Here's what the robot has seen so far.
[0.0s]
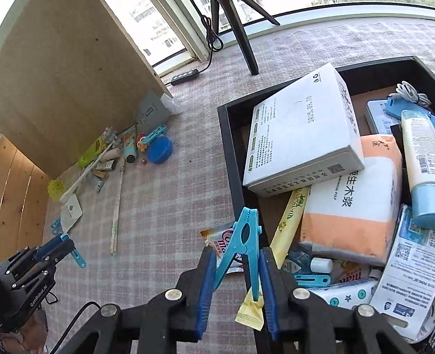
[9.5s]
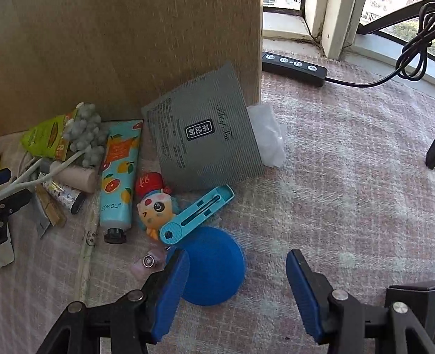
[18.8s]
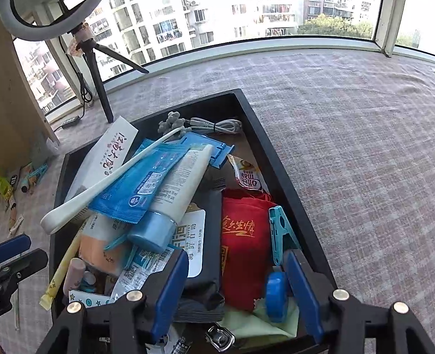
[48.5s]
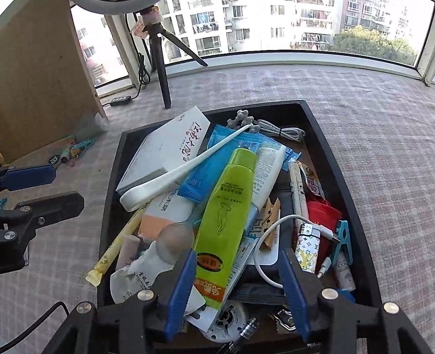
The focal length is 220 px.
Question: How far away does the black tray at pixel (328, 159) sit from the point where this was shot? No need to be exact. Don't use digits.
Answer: Twenty-six centimetres.

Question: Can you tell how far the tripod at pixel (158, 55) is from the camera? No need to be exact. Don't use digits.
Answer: Thirty-eight centimetres.

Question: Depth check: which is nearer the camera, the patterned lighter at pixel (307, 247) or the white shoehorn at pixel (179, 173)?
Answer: The patterned lighter.

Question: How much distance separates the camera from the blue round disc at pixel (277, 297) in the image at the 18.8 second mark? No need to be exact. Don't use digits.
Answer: Fifteen centimetres.

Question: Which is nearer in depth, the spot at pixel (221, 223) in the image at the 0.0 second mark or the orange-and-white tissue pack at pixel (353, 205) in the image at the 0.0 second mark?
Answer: The orange-and-white tissue pack at pixel (353, 205) in the image at the 0.0 second mark.

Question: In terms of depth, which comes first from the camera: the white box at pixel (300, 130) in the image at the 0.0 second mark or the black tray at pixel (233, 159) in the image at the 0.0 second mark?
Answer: The white box.

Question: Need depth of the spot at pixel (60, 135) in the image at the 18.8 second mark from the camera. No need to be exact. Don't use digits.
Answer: Forty-six centimetres.

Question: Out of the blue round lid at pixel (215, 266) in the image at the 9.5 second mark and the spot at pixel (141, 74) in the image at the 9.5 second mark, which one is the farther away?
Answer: The spot at pixel (141, 74) in the image at the 9.5 second mark.

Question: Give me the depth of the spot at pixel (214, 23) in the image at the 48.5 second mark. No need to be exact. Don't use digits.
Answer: Forty-five centimetres.

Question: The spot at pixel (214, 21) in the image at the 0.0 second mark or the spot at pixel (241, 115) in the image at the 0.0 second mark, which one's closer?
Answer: The spot at pixel (241, 115) in the image at the 0.0 second mark.

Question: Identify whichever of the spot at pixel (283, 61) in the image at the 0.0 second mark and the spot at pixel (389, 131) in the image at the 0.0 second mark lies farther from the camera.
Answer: The spot at pixel (283, 61) in the image at the 0.0 second mark.

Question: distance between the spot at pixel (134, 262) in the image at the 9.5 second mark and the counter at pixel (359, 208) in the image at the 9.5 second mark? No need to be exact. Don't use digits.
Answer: Seventeen centimetres.

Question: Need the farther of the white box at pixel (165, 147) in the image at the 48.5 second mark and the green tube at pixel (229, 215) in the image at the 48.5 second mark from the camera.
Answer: The white box.

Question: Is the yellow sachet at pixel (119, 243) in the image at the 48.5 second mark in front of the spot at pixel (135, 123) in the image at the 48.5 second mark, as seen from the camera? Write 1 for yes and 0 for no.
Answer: 1

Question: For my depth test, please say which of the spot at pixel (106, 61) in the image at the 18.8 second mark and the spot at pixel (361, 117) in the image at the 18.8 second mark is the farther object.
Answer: The spot at pixel (106, 61) in the image at the 18.8 second mark.

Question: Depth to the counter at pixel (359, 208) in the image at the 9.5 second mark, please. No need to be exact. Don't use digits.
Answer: Thirteen centimetres.

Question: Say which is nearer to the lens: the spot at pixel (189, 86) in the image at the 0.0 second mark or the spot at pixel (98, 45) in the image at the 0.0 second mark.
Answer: The spot at pixel (98, 45) in the image at the 0.0 second mark.

